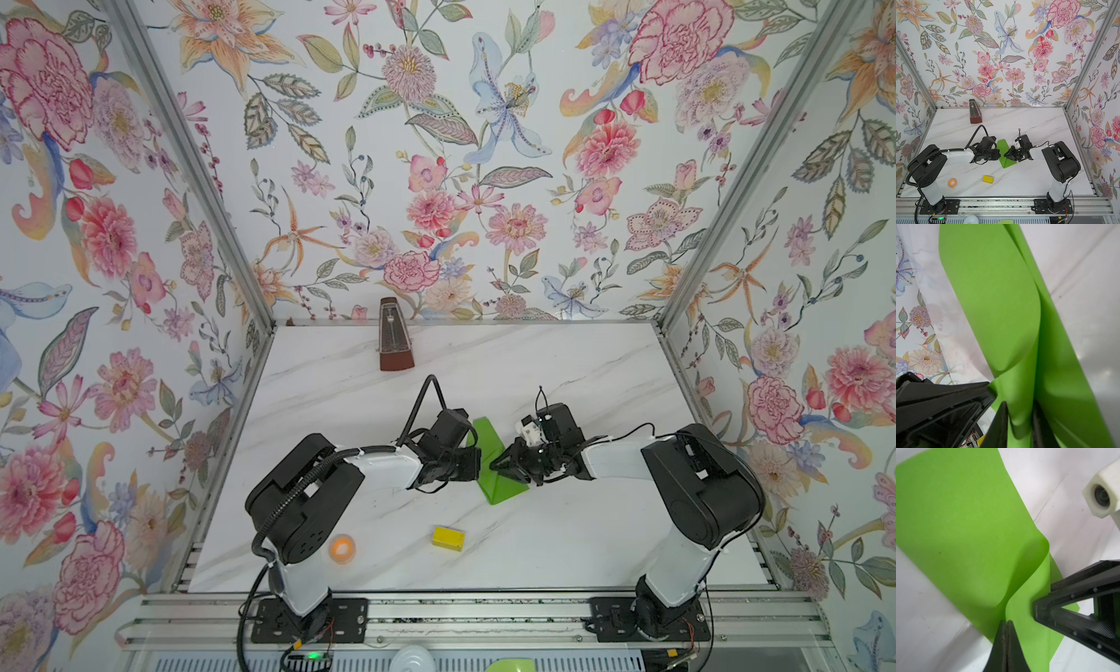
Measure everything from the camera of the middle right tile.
How far left or right of the fingertips is the paper @ <997, 301>?
Left 12 mm

In the wrist camera, up or down from the end effector centerline, how far is the paper @ <997, 301>?
1. up 66 mm
2. down 66 mm
1

Compute the distance along the gripper's forward axis from the finger tips to the paper @ <997, 301>.
19 mm

